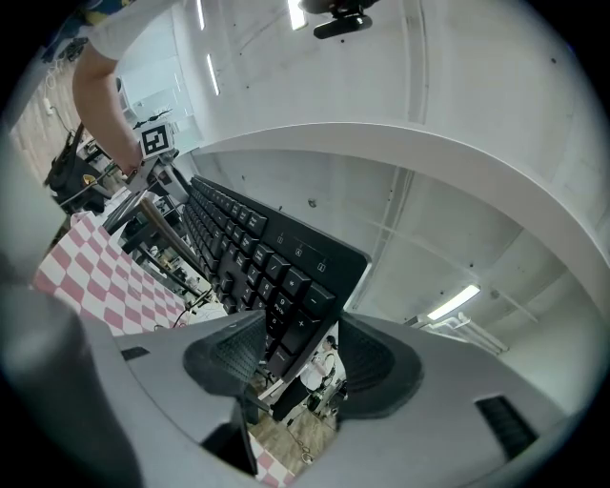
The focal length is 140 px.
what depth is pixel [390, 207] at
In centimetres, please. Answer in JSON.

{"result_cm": 211}

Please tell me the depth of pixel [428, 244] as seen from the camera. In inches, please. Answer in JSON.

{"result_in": 76}

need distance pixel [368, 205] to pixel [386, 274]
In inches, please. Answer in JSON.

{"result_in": 70}

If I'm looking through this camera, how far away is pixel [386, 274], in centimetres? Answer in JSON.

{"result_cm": 315}

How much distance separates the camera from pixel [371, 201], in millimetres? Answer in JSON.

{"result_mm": 2399}

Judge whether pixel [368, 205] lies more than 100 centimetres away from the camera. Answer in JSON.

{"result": true}

